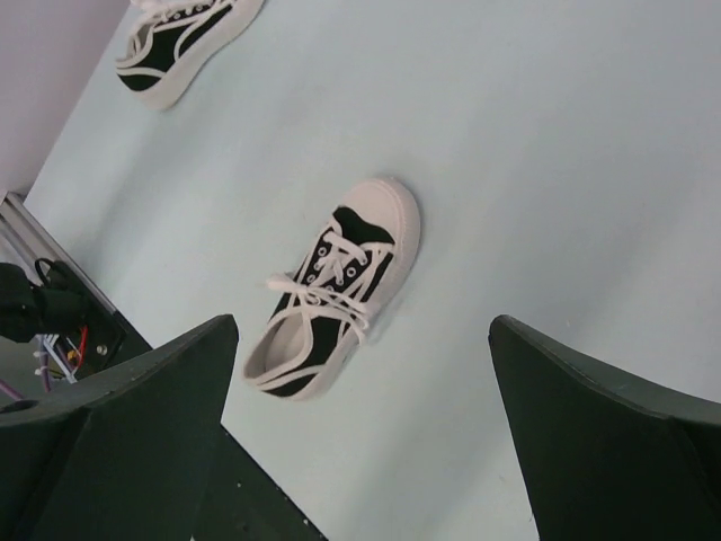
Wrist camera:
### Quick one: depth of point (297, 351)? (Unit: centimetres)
43.1 centimetres

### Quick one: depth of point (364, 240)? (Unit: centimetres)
42.8 centimetres

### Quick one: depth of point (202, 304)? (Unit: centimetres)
55.2 centimetres

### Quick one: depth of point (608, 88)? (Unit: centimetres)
39.6 centimetres

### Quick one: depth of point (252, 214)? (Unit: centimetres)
54.0 centimetres

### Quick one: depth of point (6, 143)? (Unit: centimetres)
72.2 centimetres

